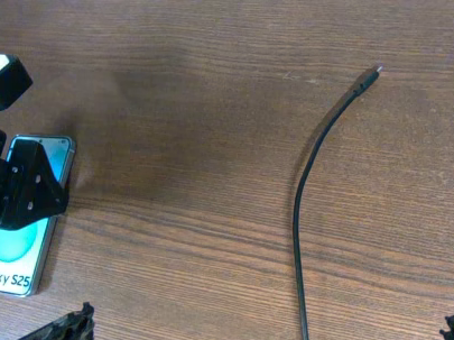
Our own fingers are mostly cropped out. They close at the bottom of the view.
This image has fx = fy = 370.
Q: Tell the distance of the fingers tips to the phone. Report lengths in cm.
A: 32
